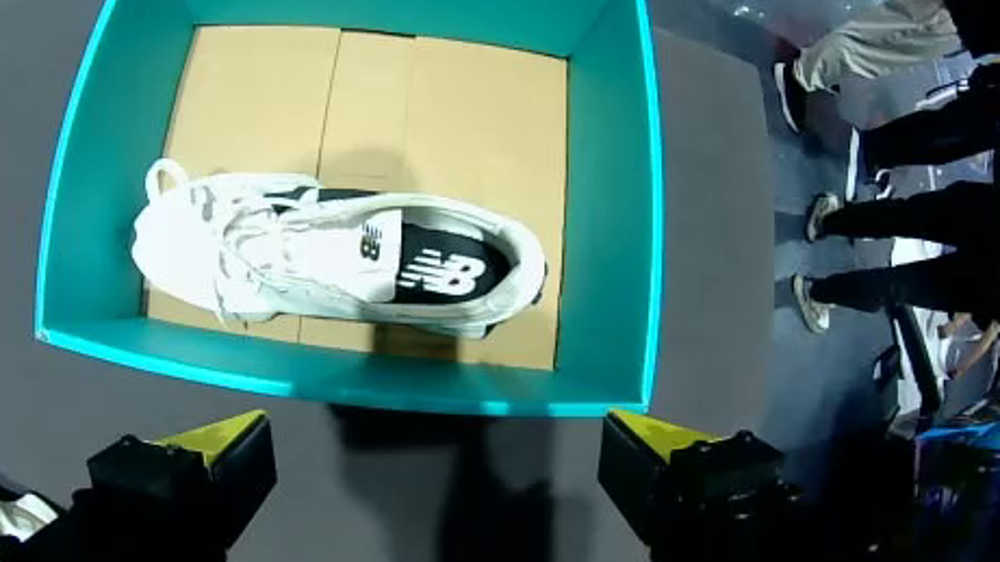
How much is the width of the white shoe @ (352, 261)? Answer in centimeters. Probably around 7.3 centimeters.
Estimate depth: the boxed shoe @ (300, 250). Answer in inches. It's 10.3 inches away.
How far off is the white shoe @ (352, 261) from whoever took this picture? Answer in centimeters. Somewhere near 25.8 centimeters.
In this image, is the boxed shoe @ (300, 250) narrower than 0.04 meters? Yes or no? No.
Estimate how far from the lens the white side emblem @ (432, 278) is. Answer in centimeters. That's 31.6 centimeters.
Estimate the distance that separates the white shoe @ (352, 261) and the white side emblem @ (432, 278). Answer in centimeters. Close to 7.4 centimeters.
